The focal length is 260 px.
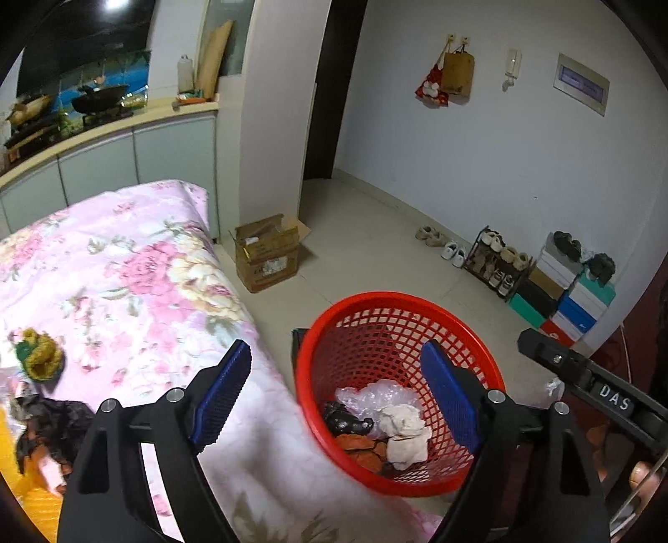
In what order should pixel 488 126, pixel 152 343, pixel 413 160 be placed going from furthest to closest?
pixel 413 160 > pixel 488 126 > pixel 152 343

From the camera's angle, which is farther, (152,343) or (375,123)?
(375,123)

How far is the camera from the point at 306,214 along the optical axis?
1.74 meters

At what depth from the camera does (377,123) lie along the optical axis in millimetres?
1853

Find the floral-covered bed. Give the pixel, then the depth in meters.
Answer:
(138, 272), 0.204 meters

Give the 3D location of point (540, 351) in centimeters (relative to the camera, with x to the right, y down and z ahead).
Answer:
(13.2, 4.7, 12.1)

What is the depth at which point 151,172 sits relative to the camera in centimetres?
82.9

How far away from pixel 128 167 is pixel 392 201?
1.91 m

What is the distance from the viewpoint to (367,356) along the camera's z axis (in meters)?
0.32

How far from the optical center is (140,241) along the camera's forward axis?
0.795ft

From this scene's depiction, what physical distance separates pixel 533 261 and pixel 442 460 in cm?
173.7

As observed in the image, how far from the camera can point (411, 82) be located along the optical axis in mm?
1465

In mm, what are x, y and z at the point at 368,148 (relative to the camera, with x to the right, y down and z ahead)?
(298, -1128, 2035)

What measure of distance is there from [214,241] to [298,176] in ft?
1.99

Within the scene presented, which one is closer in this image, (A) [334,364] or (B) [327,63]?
(A) [334,364]

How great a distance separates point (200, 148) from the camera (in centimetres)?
93.3

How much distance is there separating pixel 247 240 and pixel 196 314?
94.7 cm

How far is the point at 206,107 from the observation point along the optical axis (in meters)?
0.82
